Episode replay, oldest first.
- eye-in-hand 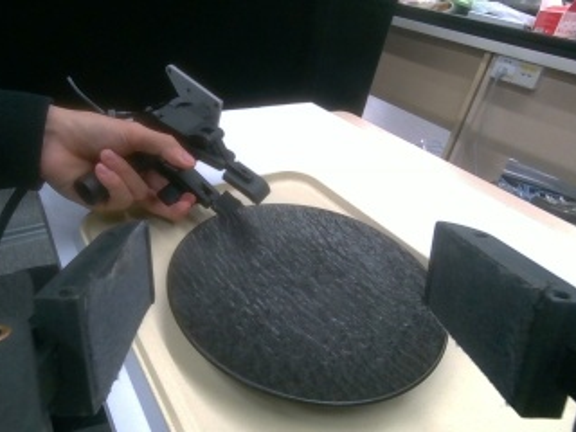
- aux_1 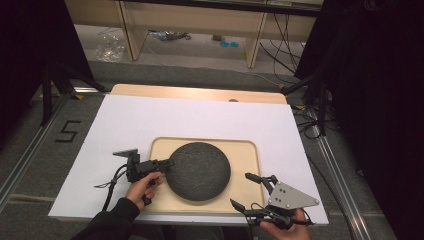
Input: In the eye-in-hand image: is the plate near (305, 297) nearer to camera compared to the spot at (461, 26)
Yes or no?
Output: yes
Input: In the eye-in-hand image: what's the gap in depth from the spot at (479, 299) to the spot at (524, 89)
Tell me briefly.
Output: My estimate is 98.4 centimetres.
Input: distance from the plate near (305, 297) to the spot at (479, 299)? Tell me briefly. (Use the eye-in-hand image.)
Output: Around 21.3 centimetres.
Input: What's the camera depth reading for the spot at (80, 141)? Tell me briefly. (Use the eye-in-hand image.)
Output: Its depth is about 31.1 centimetres.
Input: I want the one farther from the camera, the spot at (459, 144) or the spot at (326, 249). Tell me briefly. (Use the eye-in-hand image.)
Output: The spot at (459, 144) sits farther back.
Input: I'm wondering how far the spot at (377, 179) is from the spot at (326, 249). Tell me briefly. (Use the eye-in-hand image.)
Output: Around 20.2 centimetres, point to point.
